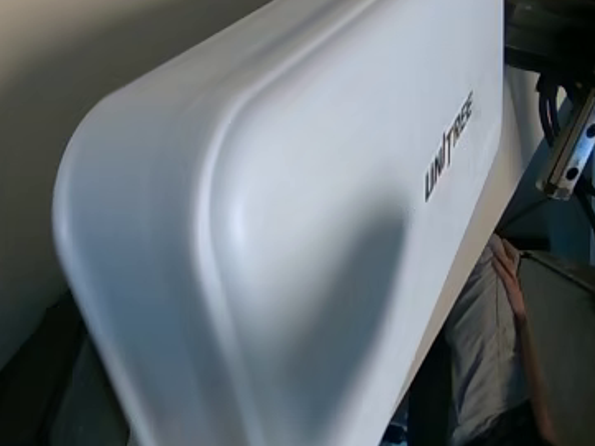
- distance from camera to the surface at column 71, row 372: 8.8 cm.
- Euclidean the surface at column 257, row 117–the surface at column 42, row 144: 4.8 cm.
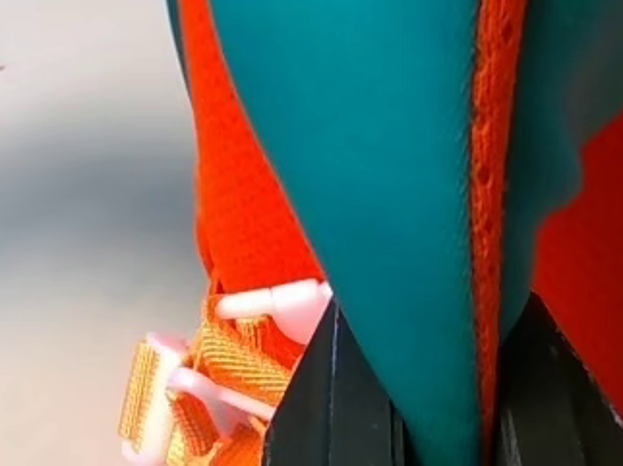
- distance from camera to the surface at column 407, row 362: 8.7 cm.
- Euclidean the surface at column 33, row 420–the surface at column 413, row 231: 27.0 cm.
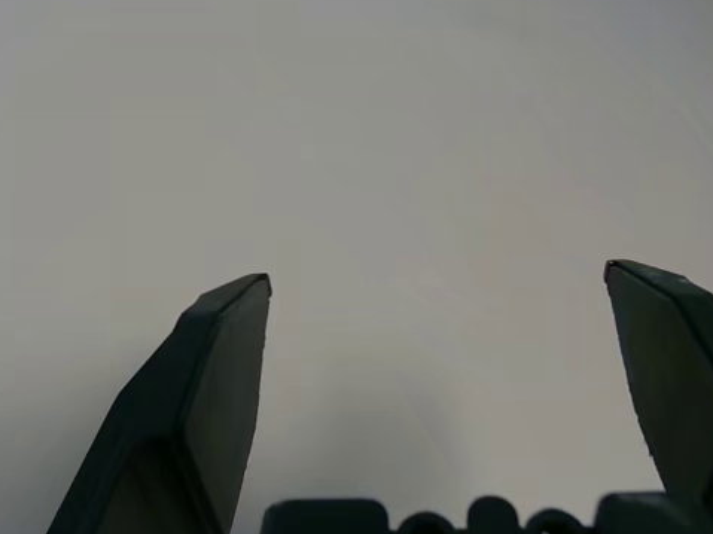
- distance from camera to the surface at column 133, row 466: 7.4 cm.
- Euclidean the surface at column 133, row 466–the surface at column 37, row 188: 18.2 cm.
